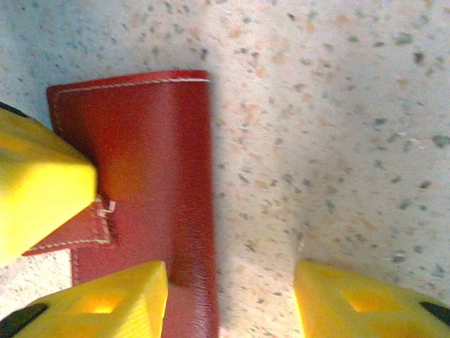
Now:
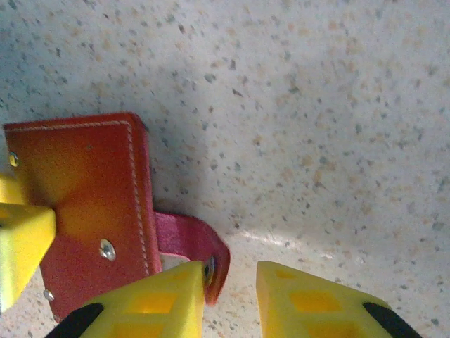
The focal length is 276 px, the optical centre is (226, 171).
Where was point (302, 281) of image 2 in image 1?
on the gripper
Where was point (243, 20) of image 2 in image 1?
out of view
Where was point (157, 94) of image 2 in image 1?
[339, 141]
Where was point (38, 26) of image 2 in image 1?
[185, 15]
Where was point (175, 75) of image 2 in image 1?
[380, 124]
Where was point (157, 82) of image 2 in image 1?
[346, 126]
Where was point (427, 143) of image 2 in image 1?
out of view
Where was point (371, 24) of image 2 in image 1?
out of view
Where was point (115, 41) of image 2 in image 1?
[295, 55]
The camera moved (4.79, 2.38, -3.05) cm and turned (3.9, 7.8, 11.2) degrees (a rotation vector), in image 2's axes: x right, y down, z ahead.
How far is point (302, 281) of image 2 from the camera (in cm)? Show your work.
Match in image 1: it moves with the camera, so can't triangulate
Estimated depth ≈ 7.4 cm
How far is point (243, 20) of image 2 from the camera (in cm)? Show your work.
Match in image 1: out of view, so can't triangulate
Estimated depth ≈ 9.7 cm
